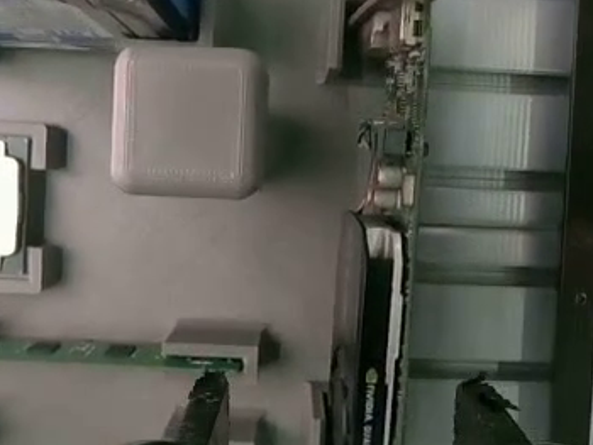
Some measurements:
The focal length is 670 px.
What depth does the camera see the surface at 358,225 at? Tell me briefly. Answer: Estimated at 8.0 inches.
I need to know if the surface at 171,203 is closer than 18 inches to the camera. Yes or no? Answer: yes
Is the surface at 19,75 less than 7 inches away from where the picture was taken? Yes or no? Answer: no
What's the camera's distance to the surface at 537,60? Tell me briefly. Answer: 10.5 inches.
